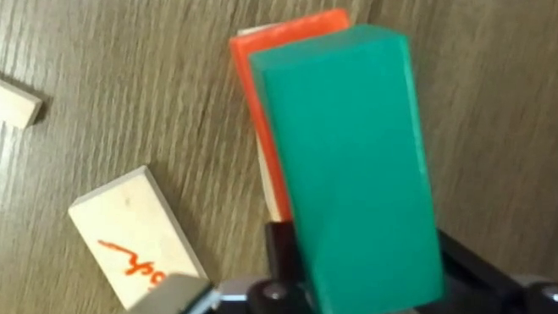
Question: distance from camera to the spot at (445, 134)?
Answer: Looks like 0.23 m.

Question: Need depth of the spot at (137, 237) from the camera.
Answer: Maybe 0.21 m.

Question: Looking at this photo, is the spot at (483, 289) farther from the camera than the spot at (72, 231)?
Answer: no

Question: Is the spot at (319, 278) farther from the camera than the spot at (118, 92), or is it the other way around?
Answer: That would be the spot at (118, 92).

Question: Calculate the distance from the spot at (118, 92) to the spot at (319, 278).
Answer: roughly 0.11 m

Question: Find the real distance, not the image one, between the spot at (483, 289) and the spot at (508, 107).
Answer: 0.11 m

